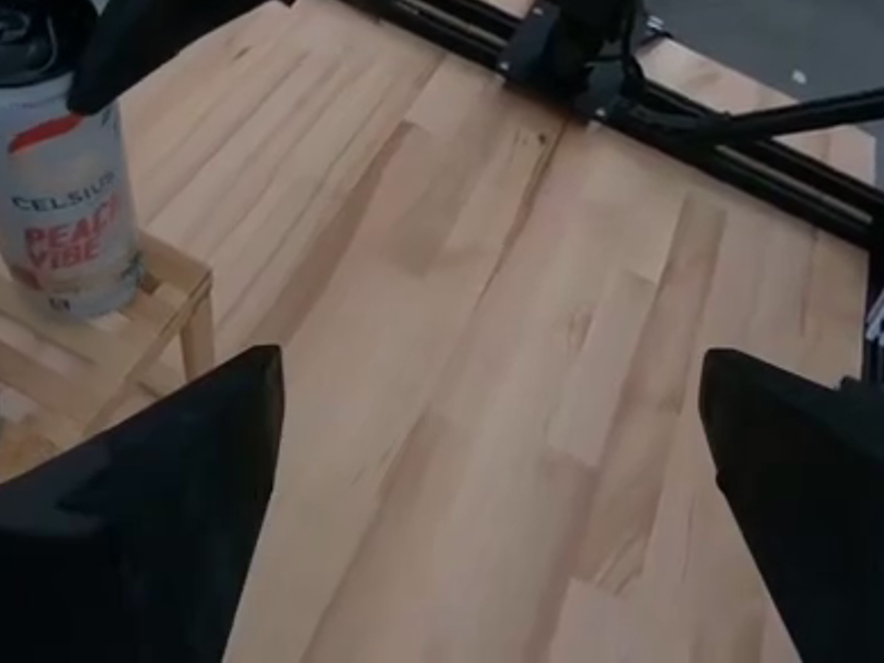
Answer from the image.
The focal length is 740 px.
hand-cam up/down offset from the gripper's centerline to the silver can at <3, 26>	4.7 cm up
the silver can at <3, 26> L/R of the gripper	left
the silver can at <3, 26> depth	23.1 cm
